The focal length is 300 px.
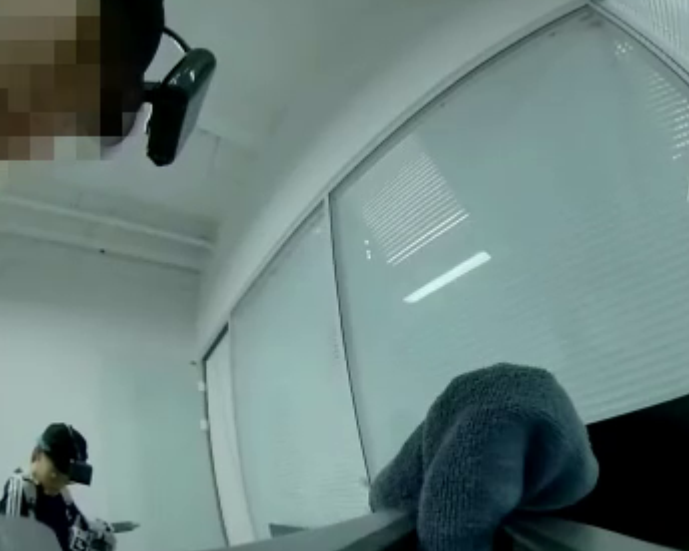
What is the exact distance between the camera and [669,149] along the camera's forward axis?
418 millimetres

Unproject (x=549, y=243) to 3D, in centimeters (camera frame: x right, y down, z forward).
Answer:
(45.6, -9.8, 60.0)

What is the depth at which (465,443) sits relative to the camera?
0.070m

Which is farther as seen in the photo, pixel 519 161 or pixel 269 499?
pixel 269 499

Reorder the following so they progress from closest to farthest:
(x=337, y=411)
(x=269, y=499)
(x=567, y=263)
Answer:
(x=567, y=263) < (x=337, y=411) < (x=269, y=499)

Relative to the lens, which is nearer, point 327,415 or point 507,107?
point 507,107

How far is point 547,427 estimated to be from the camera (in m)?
0.064

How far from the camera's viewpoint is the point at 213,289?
9.405ft

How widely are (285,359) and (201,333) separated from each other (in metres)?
1.860

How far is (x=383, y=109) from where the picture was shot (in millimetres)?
1348

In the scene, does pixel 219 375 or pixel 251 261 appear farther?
pixel 219 375

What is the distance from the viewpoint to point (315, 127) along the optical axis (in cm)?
190.9

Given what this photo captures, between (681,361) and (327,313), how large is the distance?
115.8cm

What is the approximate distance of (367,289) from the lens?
109.4cm

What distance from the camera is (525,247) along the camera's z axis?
0.649 meters

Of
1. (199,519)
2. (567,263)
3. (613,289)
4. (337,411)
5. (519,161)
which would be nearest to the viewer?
(613,289)

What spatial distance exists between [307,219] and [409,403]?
3.592 feet

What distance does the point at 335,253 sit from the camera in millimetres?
1320

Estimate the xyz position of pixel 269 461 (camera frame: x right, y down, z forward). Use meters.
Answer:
(-0.452, 0.928, 1.455)

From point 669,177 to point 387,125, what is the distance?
1058 millimetres

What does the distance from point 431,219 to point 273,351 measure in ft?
3.546

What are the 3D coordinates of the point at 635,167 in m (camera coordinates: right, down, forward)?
(0.600, -0.294, 0.475)

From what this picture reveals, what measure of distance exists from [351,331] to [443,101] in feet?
2.988
